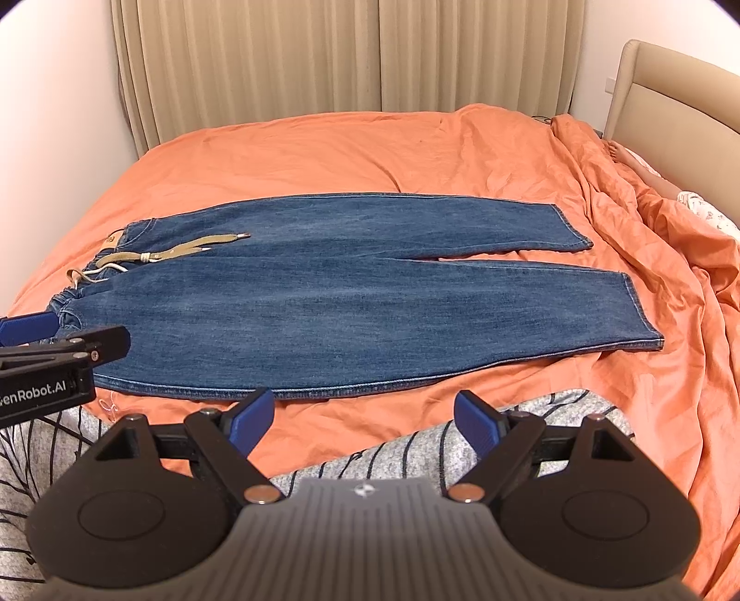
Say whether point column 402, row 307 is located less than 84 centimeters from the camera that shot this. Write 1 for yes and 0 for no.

1

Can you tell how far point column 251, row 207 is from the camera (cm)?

58.3 centimeters, roughly.

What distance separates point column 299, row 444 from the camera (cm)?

It's about 29.8 centimeters away.

